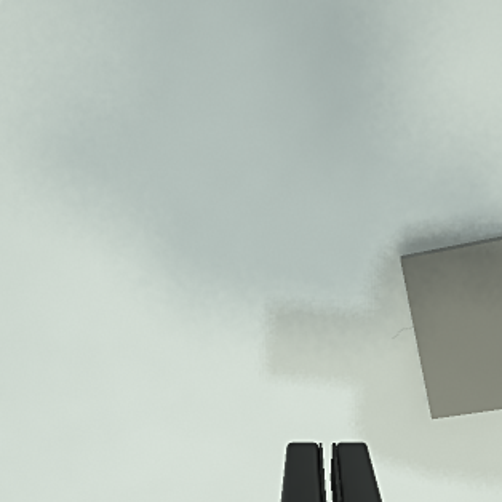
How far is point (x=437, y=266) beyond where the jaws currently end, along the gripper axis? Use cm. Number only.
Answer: 4.5
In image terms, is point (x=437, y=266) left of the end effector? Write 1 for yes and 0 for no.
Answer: 0
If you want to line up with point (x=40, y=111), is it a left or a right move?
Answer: left
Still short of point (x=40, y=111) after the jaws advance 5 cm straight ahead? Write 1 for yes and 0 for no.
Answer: 1
